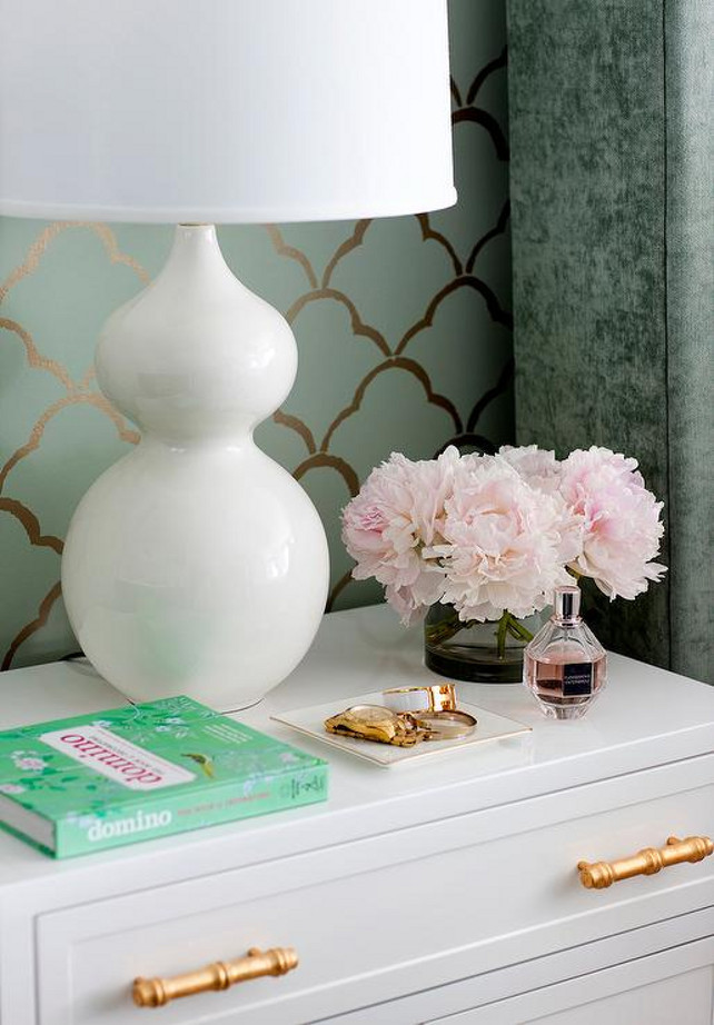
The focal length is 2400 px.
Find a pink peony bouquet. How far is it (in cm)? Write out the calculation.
Pixel: (503, 529)
Edge pixels: (343, 536), (661, 523)
Size in pixels = sqrt((661 - 343)^2 + (536 - 523)^2) = 318 px
Physical size ≈ 26.9 cm
Depth = focal length * physical size / size in pixels = 2400 * 26.9 / 318 = 203.0 cm
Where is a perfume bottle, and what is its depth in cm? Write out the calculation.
Pixel: (565, 660)
Edge pixels: (564, 718), (566, 587)
Size in pixels = sqrt((566 - 564)^2 + (718 - 587)^2) = 131 px
Physical size ≈ 10.8 cm
Depth = focal length * physical size / size in pixels = 2400 * 10.8 / 131 = 197.9 cm
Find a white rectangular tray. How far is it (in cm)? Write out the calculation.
Pixel: (399, 754)
Edge pixels: (270, 716), (528, 736)
Size in pixels = sqrt((528 - 270)^2 + (736 - 716)^2) = 259 px
Physical size ≈ 20.7 cm
Depth = focal length * physical size / size in pixels = 2400 * 20.7 / 259 = 191.8 cm
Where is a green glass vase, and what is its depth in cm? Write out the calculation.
Pixel: (477, 646)
Edge pixels: (424, 644), (524, 647)
Size in pixels = sqrt((524 - 424)^2 + (647 - 644)^2) = 100 px
Physical size ≈ 8.7 cm
Depth = focal length * physical size / size in pixels = 2400 * 8.7 / 100 = 208.8 cm
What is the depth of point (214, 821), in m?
1.76
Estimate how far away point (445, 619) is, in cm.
209.0
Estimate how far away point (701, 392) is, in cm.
215.0
